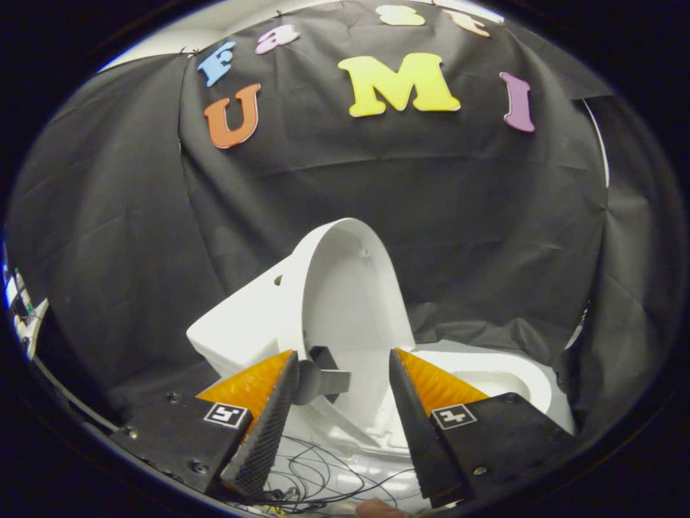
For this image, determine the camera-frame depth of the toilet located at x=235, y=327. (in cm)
approx. 21.8 centimetres
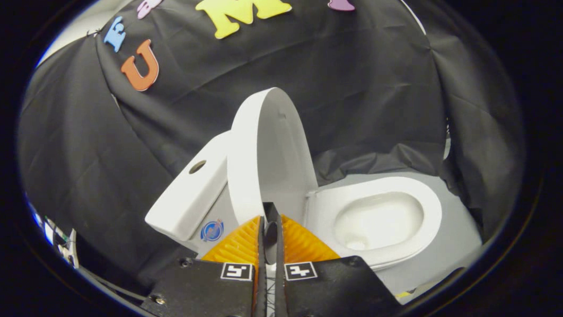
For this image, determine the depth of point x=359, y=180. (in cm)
approx. 111.0 centimetres
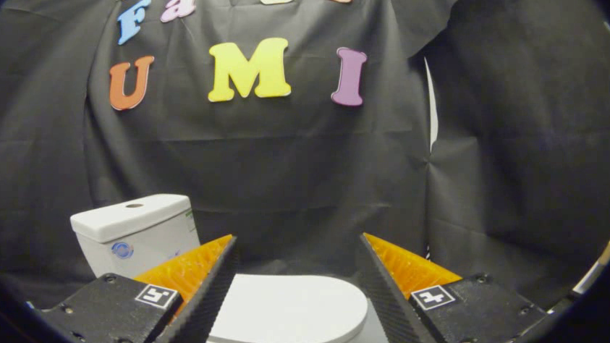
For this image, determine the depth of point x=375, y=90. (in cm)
approx. 99.7 centimetres
